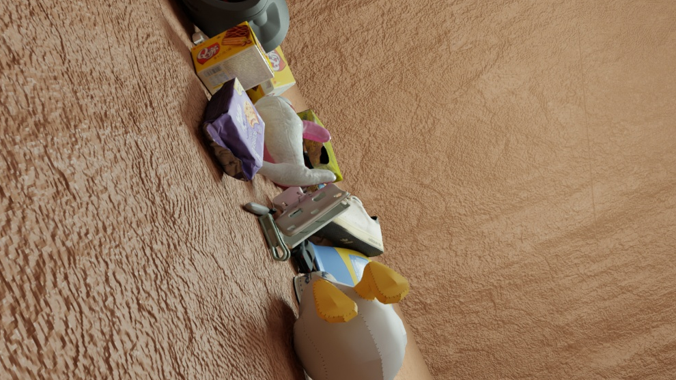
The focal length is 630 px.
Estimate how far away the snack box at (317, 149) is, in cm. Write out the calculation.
Opposite edges: (315, 113), (335, 180)
Physical span across the line of sight: about 14.1 cm
Span in the image = sqrt((335 - 315)^2 + (180 - 113)^2) = 70 px
Depth = focal length * physical span / span in the image = 630 * 14.1 / 70 = 126.9 cm
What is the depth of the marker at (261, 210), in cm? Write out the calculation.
Opposite edges: (242, 205), (273, 214)
Physical span across the line of sight: about 4.8 cm
Span in the image = sqrt((273 - 242)^2 + (214 - 205)^2) = 32 px
Depth = focal length * physical span / span in the image = 630 * 4.8 / 32 = 94.5 cm
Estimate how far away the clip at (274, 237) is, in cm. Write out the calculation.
Opposite edges: (262, 215), (285, 261)
Physical span across the line of sight: about 7.7 cm
Span in the image = sqrt((285 - 262)^2 + (261 - 215)^2) = 51 px
Depth = focal length * physical span / span in the image = 630 * 7.7 / 51 = 95.1 cm
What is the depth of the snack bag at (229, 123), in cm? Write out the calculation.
Opposite edges: (212, 95), (257, 171)
Physical span across the line of sight: about 12.8 cm
Span in the image = sqrt((257 - 212)^2 + (171 - 95)^2) = 88 px
Depth = focal length * physical span / span in the image = 630 * 12.8 / 88 = 91.6 cm
